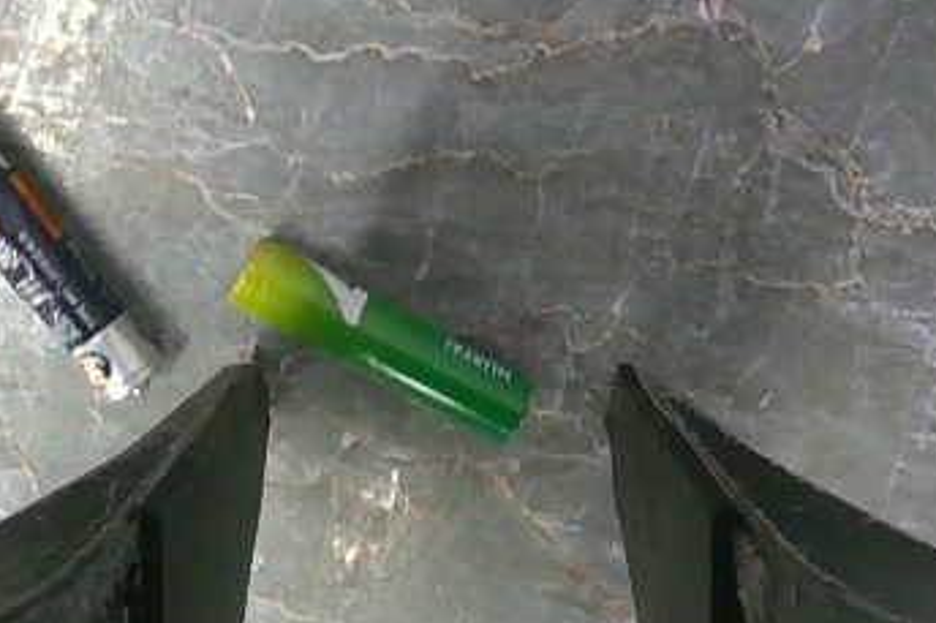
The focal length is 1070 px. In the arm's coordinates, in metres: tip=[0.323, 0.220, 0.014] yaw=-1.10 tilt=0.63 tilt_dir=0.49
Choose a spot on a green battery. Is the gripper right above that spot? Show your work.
Green battery: at (287, 292)
Where the gripper would land: (433, 390)
Gap right in the image ≈ -0.019 m
Gap up in the image ≈ 0.016 m
Image right, in the arm's axes = (cos(yaw), sin(yaw)) = (cos(-1.10), sin(-1.10)) = (0.454, -0.891)
Image up, in the arm's axes = (-sin(yaw), cos(yaw)) = (0.891, 0.454)
Move = gap right × image right + gap up × image up = -0.019 × (0.454, -0.891) + 0.016 × (0.891, 0.454) = (0.006, 0.024) m
New position = tip + move = (0.323, 0.220) + (0.006, 0.024) = (0.329, 0.244) m
Distance to move = √(0.006² + 0.024²) = 0.025 m
Lined up (within 0.02 m)? 0.025 ≥ 0.02, so no
